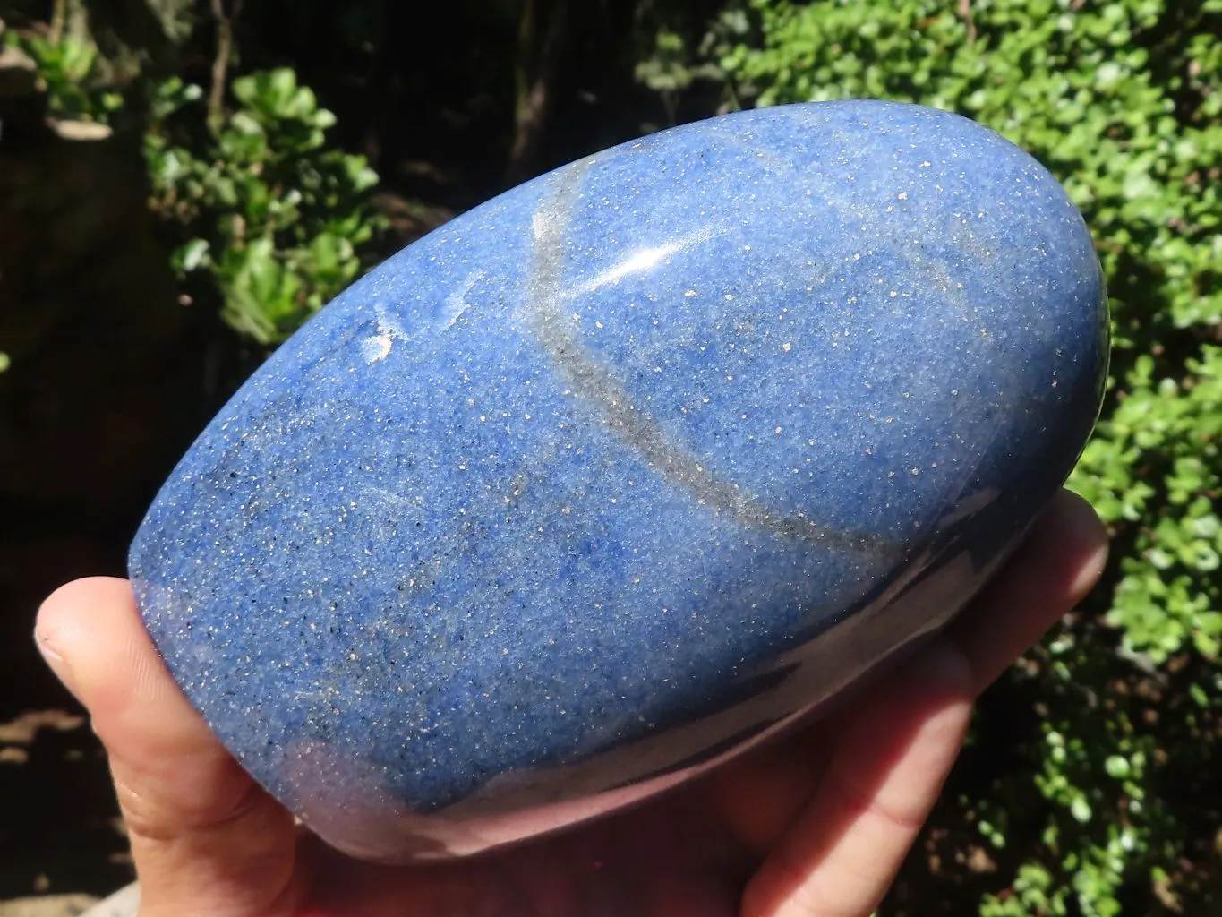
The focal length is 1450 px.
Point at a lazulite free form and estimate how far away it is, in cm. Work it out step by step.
Pixel: (629, 468)
Endpoints: (197, 703), (1084, 227)
Span in the image = sqrt((1084 - 197)**2 + (703 - 227)**2) = 1007 px
True span ~ 13.5 cm
Depth = focal length * true span / span in the image = 1450 * 13.5 / 1007 = 19.4 cm
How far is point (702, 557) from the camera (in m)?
0.192
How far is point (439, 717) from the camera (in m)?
0.196
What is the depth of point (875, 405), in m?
0.191
